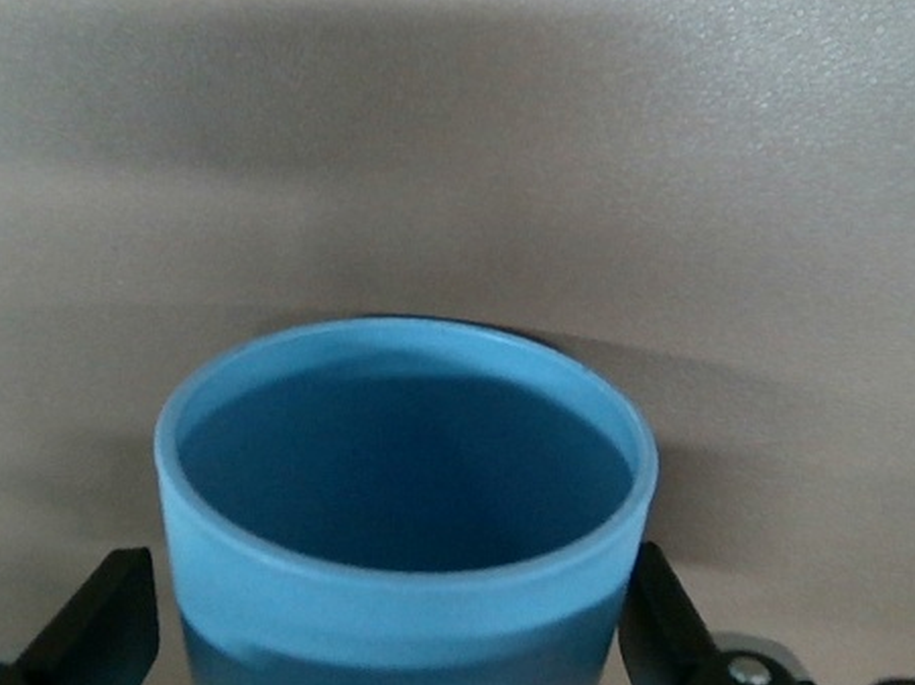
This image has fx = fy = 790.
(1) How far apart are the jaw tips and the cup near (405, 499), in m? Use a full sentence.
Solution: The Euclidean distance from the gripper fingertips to the cup near (405, 499) is 0.014 m.
